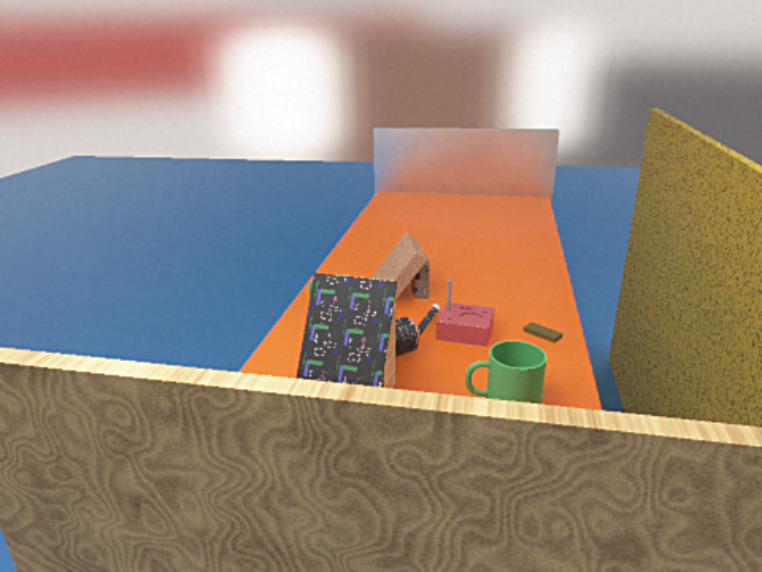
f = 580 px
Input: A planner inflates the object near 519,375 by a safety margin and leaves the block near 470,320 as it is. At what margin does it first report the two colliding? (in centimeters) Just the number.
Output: 13.8
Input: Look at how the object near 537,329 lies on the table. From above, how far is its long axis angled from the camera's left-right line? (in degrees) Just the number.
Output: 45
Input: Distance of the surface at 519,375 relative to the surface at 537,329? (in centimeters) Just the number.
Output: 29.6
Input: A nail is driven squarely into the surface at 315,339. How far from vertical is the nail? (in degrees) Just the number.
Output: 55
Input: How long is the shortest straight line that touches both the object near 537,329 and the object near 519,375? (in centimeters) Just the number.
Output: 18.2
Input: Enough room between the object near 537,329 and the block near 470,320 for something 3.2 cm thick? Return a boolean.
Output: true
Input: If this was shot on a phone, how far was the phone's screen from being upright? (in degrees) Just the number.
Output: 24
